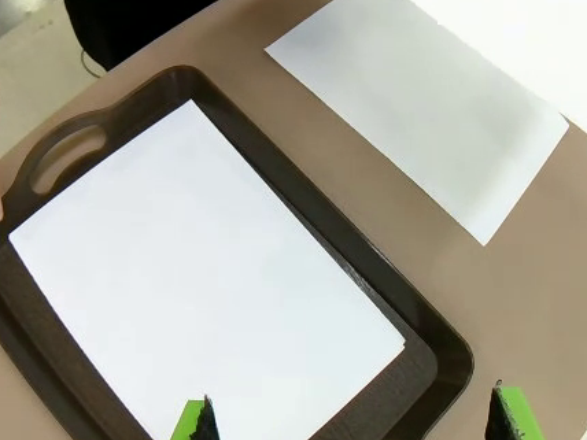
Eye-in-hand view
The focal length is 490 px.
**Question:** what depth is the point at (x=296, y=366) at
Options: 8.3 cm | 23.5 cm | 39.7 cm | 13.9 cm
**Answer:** 39.7 cm

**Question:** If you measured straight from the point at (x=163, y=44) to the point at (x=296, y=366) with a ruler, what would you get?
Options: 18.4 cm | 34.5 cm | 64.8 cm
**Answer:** 34.5 cm

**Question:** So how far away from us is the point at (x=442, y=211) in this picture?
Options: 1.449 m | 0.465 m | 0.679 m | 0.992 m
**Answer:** 0.465 m

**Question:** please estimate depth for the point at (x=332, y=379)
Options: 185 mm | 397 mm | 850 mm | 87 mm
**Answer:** 397 mm

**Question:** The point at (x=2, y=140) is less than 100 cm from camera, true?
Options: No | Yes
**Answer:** No

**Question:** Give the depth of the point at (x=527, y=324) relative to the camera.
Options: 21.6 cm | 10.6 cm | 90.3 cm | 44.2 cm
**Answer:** 44.2 cm

